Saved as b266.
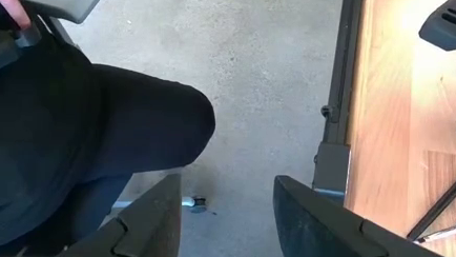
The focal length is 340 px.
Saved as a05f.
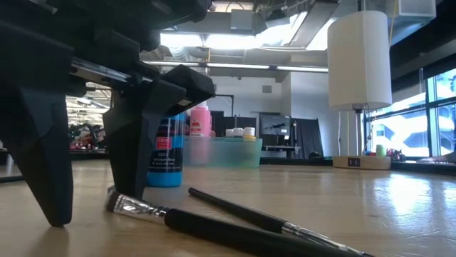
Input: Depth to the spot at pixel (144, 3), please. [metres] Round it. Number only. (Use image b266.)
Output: 1.71
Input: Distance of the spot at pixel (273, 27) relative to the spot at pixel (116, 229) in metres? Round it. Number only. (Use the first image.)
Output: 1.53
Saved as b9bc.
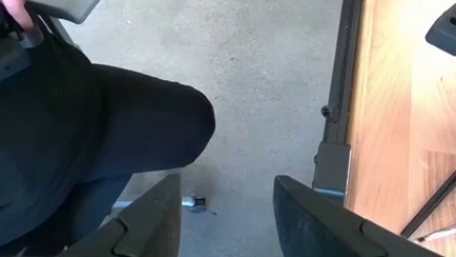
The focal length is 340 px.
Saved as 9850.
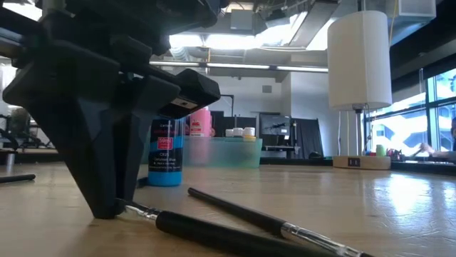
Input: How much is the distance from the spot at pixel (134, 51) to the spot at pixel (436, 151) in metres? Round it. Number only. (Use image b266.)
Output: 1.45
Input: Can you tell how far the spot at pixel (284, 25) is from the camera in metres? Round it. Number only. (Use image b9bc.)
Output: 1.51
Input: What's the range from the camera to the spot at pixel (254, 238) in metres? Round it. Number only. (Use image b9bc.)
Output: 1.13
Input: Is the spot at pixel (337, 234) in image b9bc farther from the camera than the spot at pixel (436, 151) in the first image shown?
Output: no
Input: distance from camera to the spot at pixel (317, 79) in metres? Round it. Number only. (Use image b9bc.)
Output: 1.36
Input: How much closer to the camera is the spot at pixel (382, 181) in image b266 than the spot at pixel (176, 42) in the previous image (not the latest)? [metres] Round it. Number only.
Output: 1.23
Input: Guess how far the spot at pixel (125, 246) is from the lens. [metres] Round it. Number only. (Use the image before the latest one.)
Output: 0.06
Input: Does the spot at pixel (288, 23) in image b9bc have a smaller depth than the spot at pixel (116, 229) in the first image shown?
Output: no
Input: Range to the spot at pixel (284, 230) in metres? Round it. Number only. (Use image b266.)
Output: 0.10
